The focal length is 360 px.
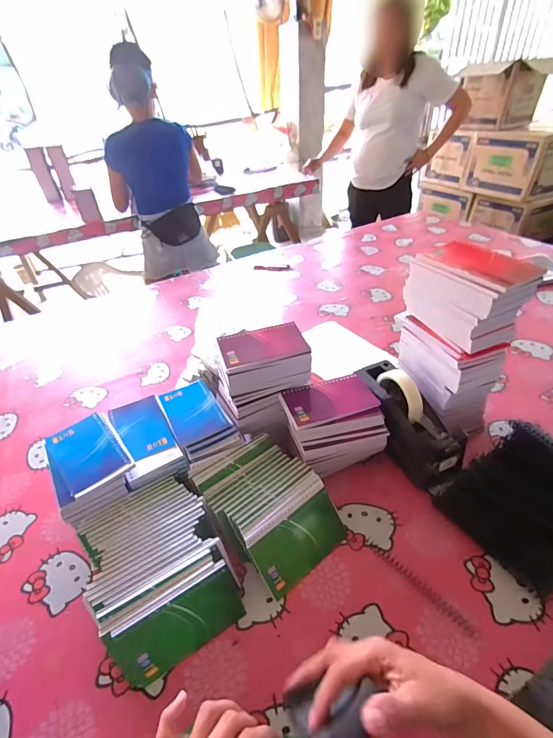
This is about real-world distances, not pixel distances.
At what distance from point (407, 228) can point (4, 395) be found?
1.416 meters

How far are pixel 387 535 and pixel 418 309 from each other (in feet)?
1.100

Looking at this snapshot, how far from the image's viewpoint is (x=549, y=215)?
210.0cm

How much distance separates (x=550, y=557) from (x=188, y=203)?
1.854 metres

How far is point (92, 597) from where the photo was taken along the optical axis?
0.373 meters

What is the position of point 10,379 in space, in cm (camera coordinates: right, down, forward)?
(-62.4, 2.8, 81.8)

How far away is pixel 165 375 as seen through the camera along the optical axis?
2.609 feet

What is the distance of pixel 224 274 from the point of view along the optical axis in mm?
1189

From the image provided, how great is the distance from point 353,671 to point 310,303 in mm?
847

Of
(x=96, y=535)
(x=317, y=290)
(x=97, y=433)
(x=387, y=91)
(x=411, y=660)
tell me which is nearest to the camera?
(x=411, y=660)

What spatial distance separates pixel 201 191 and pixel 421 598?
7.495ft

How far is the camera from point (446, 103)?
6.102 ft

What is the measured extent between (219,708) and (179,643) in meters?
0.115

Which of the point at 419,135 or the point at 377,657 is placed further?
the point at 419,135

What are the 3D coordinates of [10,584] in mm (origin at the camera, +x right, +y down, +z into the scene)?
(-356, 290, 451)

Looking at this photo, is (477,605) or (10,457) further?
(10,457)

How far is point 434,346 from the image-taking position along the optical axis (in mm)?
552

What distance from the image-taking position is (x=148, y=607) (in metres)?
0.366

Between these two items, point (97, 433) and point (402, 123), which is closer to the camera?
point (97, 433)

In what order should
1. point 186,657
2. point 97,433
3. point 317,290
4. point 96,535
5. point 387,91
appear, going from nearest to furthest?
1. point 186,657
2. point 96,535
3. point 97,433
4. point 317,290
5. point 387,91

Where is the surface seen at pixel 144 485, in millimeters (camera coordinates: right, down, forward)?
(-185, 165, 485)

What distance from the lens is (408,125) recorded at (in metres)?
1.966

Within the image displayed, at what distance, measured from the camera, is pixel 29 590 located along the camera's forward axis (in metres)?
0.446
